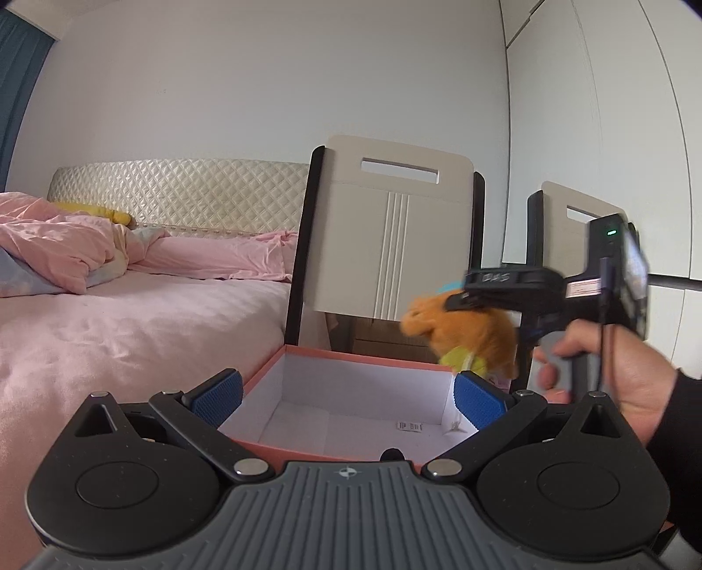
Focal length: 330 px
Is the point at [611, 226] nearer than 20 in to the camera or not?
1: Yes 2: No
1
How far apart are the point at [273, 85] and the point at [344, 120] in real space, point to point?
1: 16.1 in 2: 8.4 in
1
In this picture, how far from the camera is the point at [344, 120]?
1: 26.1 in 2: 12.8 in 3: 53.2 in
3
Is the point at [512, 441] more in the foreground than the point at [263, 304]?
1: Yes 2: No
1
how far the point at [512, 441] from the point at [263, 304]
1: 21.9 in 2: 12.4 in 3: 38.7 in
1
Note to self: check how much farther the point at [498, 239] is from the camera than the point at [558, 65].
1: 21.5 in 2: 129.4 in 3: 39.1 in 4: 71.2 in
1
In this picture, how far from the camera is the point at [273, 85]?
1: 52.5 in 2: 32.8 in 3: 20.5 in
1
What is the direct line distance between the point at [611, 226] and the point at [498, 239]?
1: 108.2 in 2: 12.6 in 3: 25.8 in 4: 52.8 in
4
